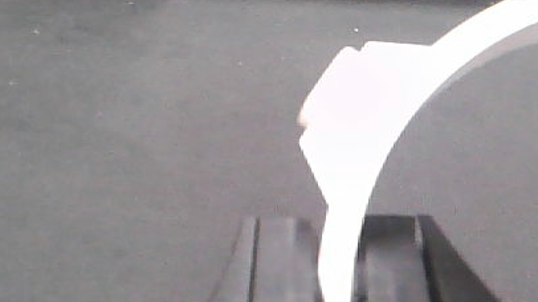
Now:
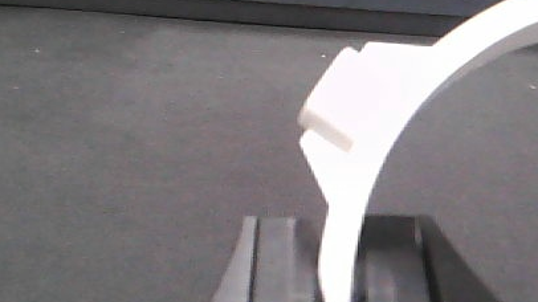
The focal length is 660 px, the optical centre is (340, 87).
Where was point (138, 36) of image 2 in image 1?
[148, 7]
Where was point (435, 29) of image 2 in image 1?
out of view
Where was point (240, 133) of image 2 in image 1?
[262, 139]
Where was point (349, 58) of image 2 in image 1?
moved
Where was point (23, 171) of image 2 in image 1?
[17, 200]
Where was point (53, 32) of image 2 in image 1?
[55, 5]
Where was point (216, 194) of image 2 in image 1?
[235, 227]
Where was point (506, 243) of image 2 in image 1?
out of view
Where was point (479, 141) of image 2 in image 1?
[537, 144]
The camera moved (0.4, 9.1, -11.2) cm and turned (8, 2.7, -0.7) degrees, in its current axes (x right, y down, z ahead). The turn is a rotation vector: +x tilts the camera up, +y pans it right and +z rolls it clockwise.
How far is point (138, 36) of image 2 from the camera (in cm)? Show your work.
Match in image 1: (148, 7)
Lens distortion: small
Corrected for the turn = (148, 7) rotated by (-8, -2.7, 0.7) degrees = (116, 97)
Disparity in y = 97 − 36 = 61 px
Pixels from centre = 97 − 87 = 10 px
Depth = (focal length × move down − pixels from centre × move ahead) ÷ disparity = (660 × 9.1 − 10 × (-11.2)) ÷ 61 = (6006 − (-112)) ÷ 61 = 6118 ÷ 61 = 100.3 cm
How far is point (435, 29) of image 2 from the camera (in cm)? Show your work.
Match in image 1: out of view, so can't triangulate
Depth by eye ≈ 107.0 cm
